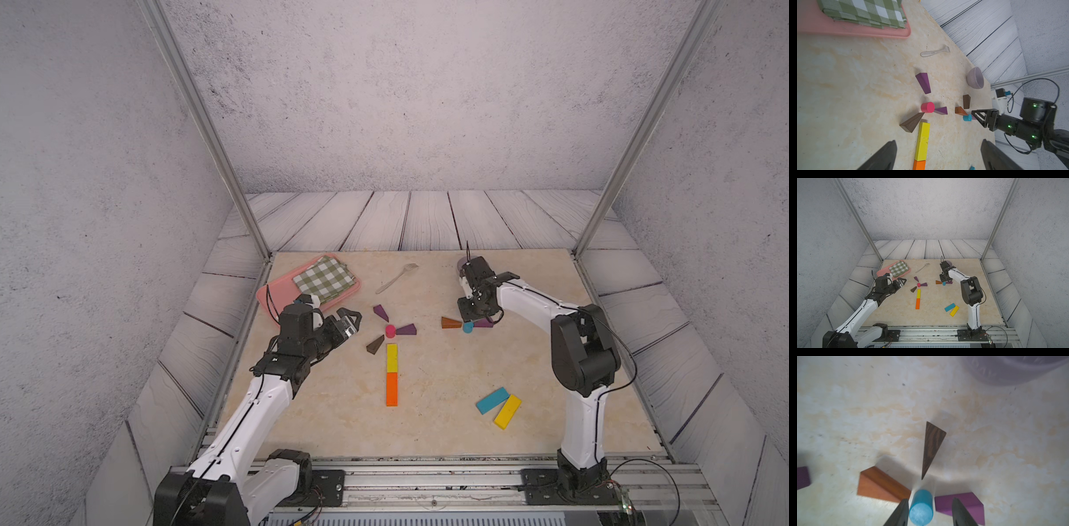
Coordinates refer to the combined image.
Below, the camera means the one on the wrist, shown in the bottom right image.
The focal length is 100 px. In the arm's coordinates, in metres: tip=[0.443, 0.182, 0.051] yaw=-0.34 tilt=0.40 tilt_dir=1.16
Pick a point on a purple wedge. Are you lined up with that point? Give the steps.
Purple wedge: at (966, 502)
Spot straight below the gripper: (930, 482)
Offset right in the picture ≈ 0.045 m
Offset up in the picture ≈ -0.019 m
Picture right, in the arm's axes = (cos(yaw), sin(yaw)) = (cos(-0.34), sin(-0.34)) = (0.943, -0.333)
Picture up, in the arm's axes = (-sin(yaw), cos(yaw)) = (0.333, 0.943)
Move = offset right · picture right + offset up · picture up = 0.045 · (0.943, -0.333) + (-0.019) · (0.333, 0.943) = (0.036, -0.033) m
New position = tip + move = (0.443, 0.182) + (0.036, -0.033) = (0.479, 0.149) m
Distance to move = √(0.036² + (-0.033)²) = 0.049 m
Lined up (within 0.02 m)? 0.049 ≥ 0.02, so no
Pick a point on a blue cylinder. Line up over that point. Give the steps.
Blue cylinder: at (921, 507)
Spot straight below the gripper: (930, 482)
Offset right in the picture ≈ -0.012 m
Offset up in the picture ≈ -0.015 m
Picture right, in the arm's axes = (cos(yaw), sin(yaw)) = (cos(-0.34), sin(-0.34)) = (0.943, -0.333)
Picture up, in the arm's axes = (-sin(yaw), cos(yaw)) = (0.333, 0.943)
Move = offset right · picture right + offset up · picture up = -0.012 · (0.943, -0.333) + (-0.015) · (0.333, 0.943) = (-0.016, -0.010) m
New position = tip + move = (0.443, 0.182) + (-0.016, -0.010) = (0.427, 0.172) m
Distance to move = √((-0.016)² + (-0.010)²) = 0.019 m
Lined up before the move (within 0.02 m)? 0.019 < 0.02, so yes
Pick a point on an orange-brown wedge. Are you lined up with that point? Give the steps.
Orange-brown wedge: at (880, 487)
Spot straight below the gripper: (930, 482)
Offset right in the picture ≈ -0.059 m
Offset up in the picture ≈ 0.006 m (measured parallel to the ground, though from here the point appears below the landing spot)
Picture right, in the arm's axes = (cos(yaw), sin(yaw)) = (cos(-0.34), sin(-0.34)) = (0.943, -0.333)
Picture up, in the arm's axes = (-sin(yaw), cos(yaw)) = (0.333, 0.943)
Move = offset right · picture right + offset up · picture up = -0.059 · (0.943, -0.333) + 0.006 · (0.333, 0.943) = (-0.054, 0.025) m
New position = tip + move = (0.443, 0.182) + (-0.054, 0.025) = (0.389, 0.207) m
Distance to move = √((-0.054)² + 0.025²) = 0.060 m
Lined up (within 0.02 m)? 0.060 ≥ 0.02, so no
